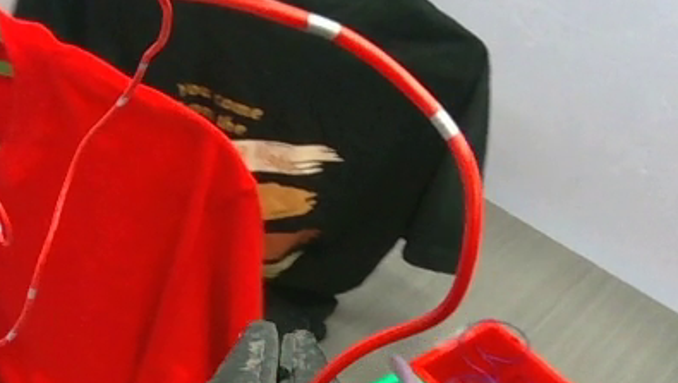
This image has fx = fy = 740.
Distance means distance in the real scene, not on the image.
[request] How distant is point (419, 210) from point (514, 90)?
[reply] 376 mm
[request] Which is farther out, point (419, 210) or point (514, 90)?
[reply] Point (514, 90)
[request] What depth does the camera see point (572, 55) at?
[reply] 923 mm
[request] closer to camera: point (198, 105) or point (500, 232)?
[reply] Point (198, 105)
